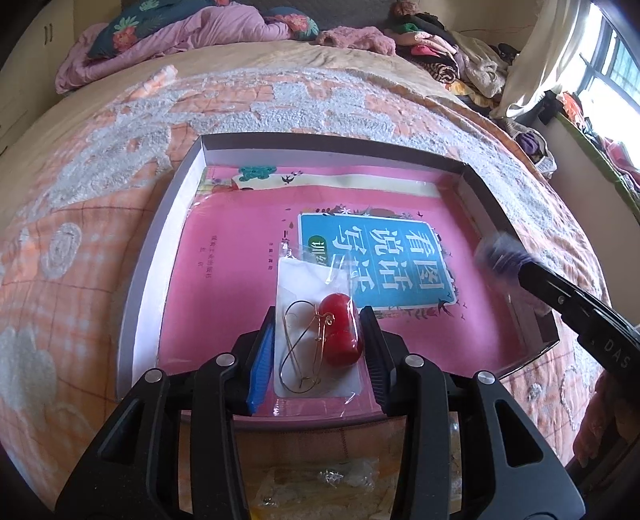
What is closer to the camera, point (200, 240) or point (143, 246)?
point (143, 246)

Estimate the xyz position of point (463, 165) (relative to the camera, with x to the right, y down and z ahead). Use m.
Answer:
(0.173, -0.107, 0.245)

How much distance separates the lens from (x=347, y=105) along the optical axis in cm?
37.0

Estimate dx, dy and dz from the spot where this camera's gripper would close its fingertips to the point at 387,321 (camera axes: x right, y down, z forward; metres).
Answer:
(0.045, 0.010, 0.025)

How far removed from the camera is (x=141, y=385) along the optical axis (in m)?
0.055

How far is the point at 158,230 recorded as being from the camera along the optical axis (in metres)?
0.138

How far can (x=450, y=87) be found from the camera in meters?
1.072

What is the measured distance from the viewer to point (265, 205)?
0.652 ft

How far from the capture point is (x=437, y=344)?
15.0cm

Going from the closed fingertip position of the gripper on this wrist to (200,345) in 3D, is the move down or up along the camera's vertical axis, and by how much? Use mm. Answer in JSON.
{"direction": "down", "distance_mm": 20}

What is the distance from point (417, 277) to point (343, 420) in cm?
11.7

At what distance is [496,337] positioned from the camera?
0.157 meters

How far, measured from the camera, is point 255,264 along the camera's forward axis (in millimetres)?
166

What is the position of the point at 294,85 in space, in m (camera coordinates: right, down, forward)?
(-0.048, -0.329, 0.397)

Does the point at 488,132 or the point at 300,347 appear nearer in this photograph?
the point at 300,347

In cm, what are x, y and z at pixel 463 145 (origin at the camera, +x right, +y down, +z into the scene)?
(26.7, -20.1, 36.7)

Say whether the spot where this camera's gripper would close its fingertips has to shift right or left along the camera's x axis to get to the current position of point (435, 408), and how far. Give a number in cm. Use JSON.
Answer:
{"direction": "right", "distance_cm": 3.2}

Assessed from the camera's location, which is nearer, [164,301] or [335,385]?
[335,385]

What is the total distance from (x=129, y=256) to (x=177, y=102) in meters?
0.332

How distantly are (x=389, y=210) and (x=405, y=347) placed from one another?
0.156 meters

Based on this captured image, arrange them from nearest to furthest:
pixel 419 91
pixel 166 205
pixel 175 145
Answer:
pixel 166 205 → pixel 175 145 → pixel 419 91

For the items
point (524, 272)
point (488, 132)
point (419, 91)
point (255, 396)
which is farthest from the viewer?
point (419, 91)

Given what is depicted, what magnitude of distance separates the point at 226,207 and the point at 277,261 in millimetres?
69

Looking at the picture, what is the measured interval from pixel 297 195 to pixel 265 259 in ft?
0.233

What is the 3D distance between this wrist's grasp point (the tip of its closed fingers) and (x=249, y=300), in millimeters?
49

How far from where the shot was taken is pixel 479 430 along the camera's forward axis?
0.045m

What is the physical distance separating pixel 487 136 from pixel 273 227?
575 millimetres
